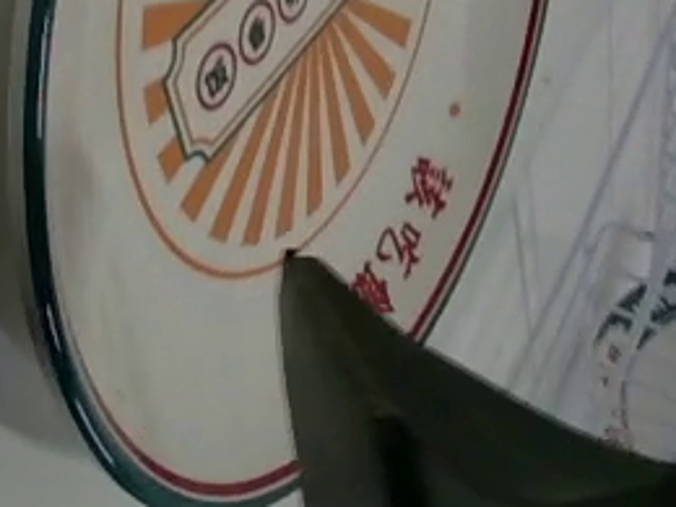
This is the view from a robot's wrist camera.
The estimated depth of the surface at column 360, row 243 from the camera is 26.4 centimeters.
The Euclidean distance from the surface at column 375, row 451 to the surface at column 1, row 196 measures 8.7 centimeters.
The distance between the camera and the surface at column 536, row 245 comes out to 45.4 centimeters.
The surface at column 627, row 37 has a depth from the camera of 50.4 centimeters.
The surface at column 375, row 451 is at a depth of 8.3 centimeters.
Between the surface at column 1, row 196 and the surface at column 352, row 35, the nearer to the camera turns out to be the surface at column 1, row 196.
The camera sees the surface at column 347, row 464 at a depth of 9.4 centimeters.
